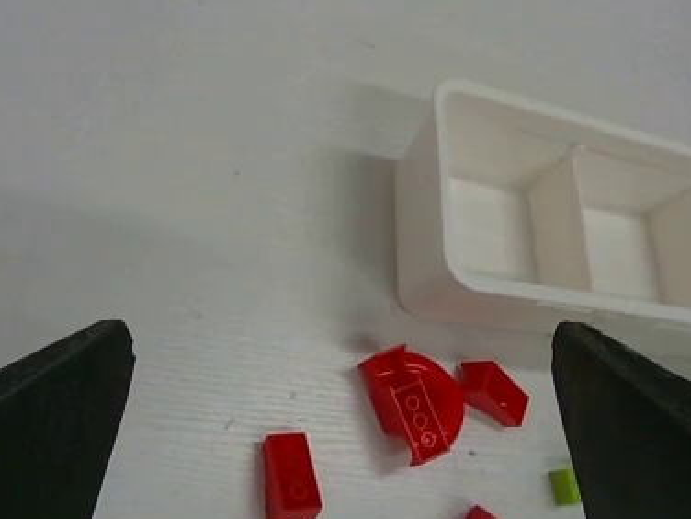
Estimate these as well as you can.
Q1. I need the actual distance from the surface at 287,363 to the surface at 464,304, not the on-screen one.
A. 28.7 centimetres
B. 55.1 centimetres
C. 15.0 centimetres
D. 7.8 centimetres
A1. D

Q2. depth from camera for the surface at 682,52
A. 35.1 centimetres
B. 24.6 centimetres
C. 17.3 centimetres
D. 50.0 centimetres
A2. D

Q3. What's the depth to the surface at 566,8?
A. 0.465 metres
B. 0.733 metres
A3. A

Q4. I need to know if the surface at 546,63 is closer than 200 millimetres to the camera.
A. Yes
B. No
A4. B

